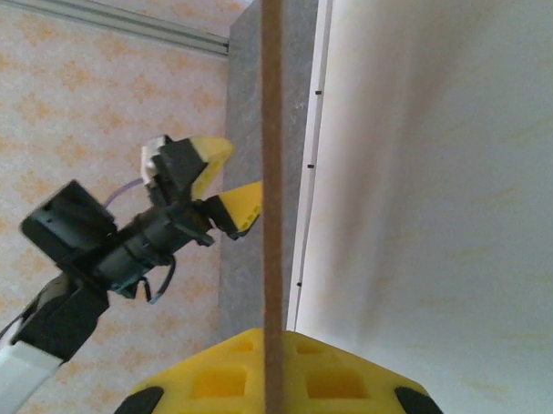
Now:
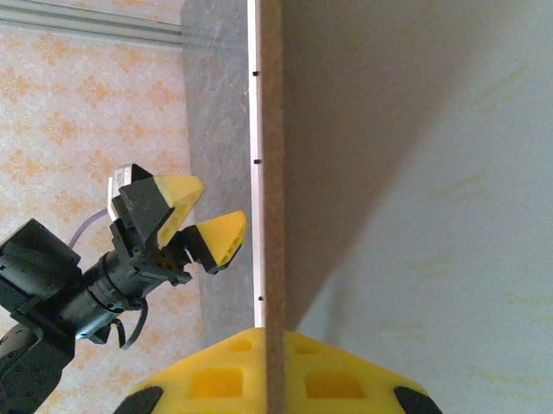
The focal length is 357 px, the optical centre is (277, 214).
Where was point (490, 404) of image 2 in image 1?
[504, 361]
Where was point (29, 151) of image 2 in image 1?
[79, 137]
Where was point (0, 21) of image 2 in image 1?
[71, 19]
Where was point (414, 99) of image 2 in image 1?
[461, 129]
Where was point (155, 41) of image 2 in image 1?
[202, 49]
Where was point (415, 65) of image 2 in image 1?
[465, 104]
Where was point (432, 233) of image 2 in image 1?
[466, 231]
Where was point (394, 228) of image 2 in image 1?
[433, 227]
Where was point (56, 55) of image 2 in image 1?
[113, 52]
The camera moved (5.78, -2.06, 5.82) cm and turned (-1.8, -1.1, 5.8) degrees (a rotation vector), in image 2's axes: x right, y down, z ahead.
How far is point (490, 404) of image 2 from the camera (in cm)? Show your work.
Same point in image 1: (504, 361)
Lens distortion: small
Without the rotation = (504, 361) rotated by (1.8, 1.1, -5.8) degrees = (524, 326)
Disparity in y = 326 - 404 = -78 px
Pixels from centre = 326 - 214 = 112 px
Depth = (focal length * move down - pixels from centre * move ahead) / disparity = (357 * (-2.06) - 112 * 5.82) / (-78) = (-735.42 - 651.84) / (-78) = -1387.26 / (-78) = 17.8 cm
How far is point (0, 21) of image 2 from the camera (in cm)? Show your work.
Same point in image 1: (71, 19)
Lens distortion: small
Without the rotation = (71, 19) rotated by (1.8, 1.1, -5.8) degrees = (57, 28)
Disparity in x = 57 - 0 = 57 px
Pixels from centre = 57 - 277 = -220 px
Depth = (focal length * move right - pixels from centre * move ahead) / disparity = (357 * 5.78 - (-220) * 5.82) / 57 = (2063.46 - (-1280.4)) / 57 = 3343.86 / 57 = 58.7 cm
